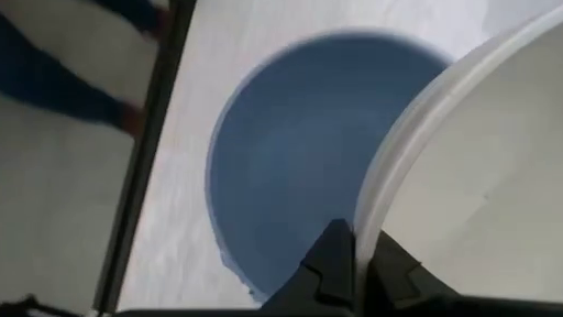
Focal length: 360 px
which farther point (x=291, y=31) or point (x=525, y=148): point (x=291, y=31)
depth offset point (x=107, y=21) relative to point (x=168, y=53): 916 mm
measured depth of point (x=64, y=176): 1197 mm
point (x=556, y=223) z-depth: 118 mm
point (x=291, y=31) ↔ point (x=107, y=21) distance: 1148 mm
point (x=72, y=296) depth: 1131 mm
